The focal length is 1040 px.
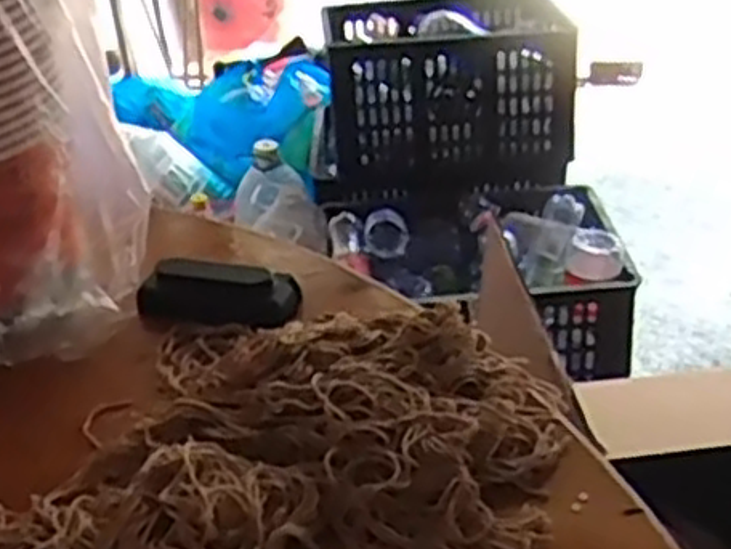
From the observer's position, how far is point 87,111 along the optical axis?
0.63 metres

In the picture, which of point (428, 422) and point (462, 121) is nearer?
point (428, 422)

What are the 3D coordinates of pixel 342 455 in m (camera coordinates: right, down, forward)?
(-0.012, 0.095, 0.550)

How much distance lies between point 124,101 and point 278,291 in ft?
6.65

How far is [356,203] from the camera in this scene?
1.90 meters

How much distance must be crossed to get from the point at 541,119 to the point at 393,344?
131.8 cm

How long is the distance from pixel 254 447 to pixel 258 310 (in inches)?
5.68

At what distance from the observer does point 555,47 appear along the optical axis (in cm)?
184.0

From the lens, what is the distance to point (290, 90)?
7.240 ft

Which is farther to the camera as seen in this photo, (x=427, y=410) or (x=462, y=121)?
(x=462, y=121)

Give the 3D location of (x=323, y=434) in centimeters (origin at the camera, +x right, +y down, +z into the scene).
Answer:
(-2.3, 8.5, 56.1)

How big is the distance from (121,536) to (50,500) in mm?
74

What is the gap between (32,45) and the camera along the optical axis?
2.012 ft

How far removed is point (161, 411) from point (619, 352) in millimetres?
1188

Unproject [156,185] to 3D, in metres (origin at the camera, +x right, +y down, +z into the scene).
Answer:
(-0.434, -0.185, 2.164)

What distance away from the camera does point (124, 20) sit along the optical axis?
9.014 ft

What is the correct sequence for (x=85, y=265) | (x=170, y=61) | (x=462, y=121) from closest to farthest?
(x=85, y=265), (x=462, y=121), (x=170, y=61)

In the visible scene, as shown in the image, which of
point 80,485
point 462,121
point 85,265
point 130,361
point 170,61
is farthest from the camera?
point 170,61

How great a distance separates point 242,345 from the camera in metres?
0.63

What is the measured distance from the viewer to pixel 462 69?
1.79 meters

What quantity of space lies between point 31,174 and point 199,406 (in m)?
0.18

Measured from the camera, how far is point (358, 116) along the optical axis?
179.4 cm

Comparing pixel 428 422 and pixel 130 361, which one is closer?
pixel 428 422
